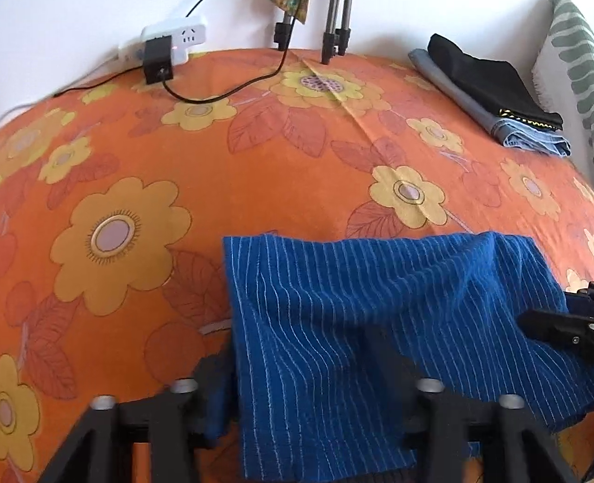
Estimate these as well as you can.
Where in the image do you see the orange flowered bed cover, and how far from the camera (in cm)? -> x=127, y=181, 18.1 centimeters
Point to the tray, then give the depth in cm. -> No tray in view, so I can't say.
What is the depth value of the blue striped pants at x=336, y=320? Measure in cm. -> Estimated at 11.4 centimeters.
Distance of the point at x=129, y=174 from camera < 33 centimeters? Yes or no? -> yes
